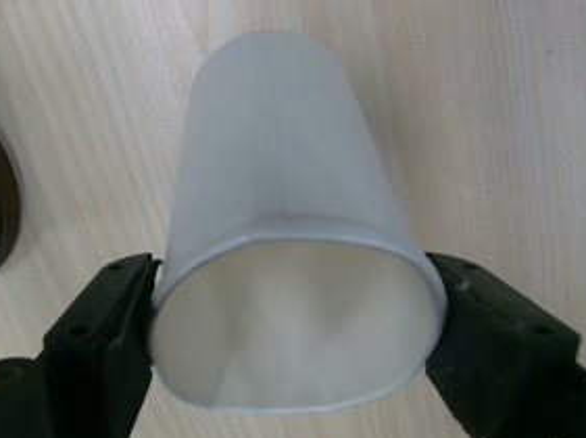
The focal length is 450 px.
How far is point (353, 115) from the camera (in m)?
0.096
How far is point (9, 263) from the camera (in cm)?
24.2
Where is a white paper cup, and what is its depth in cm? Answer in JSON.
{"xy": [282, 209], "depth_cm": 6.9}
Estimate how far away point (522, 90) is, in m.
0.170
